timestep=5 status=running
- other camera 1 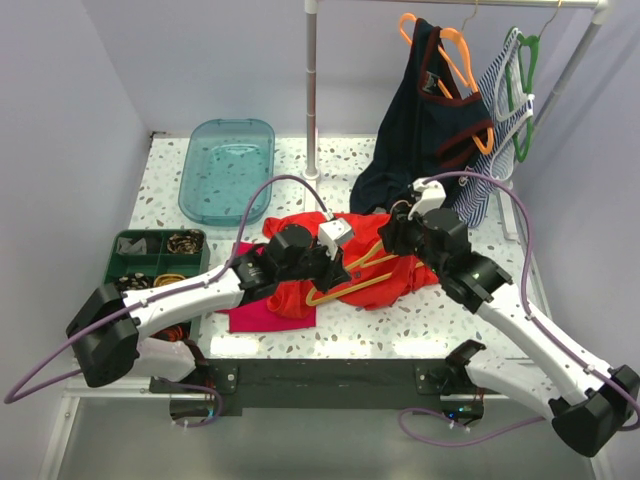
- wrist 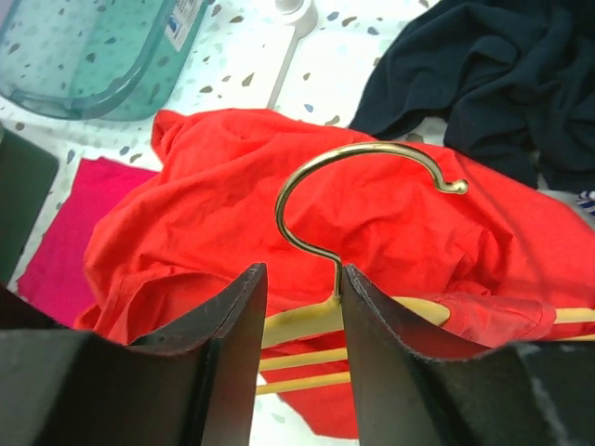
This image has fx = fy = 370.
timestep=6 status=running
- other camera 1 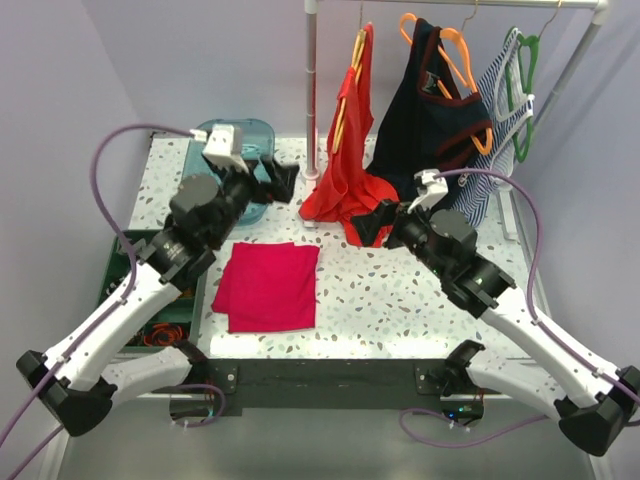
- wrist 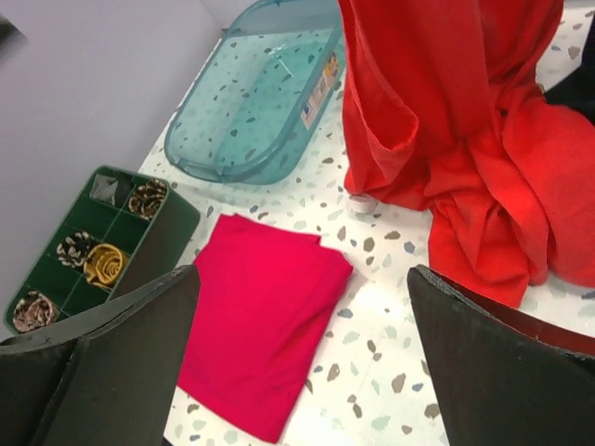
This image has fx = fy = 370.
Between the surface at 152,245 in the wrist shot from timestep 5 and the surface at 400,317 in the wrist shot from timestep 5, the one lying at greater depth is the surface at 152,245 in the wrist shot from timestep 5.
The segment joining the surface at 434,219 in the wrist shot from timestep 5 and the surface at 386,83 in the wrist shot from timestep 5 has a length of 16 centimeters.
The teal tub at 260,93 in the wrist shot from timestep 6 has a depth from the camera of 68 centimeters.
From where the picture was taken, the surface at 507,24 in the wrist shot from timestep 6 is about 31 centimeters away.
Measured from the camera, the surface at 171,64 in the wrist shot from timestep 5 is 45 centimeters away.
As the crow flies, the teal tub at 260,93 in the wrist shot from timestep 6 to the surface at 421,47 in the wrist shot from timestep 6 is 47 centimeters.
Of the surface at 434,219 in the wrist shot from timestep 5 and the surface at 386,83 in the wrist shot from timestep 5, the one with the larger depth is the surface at 386,83 in the wrist shot from timestep 5.
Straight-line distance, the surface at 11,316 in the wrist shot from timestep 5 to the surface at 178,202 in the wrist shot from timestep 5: 22 centimeters.
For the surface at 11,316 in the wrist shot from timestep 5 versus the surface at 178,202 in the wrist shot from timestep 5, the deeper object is the surface at 178,202 in the wrist shot from timestep 5.
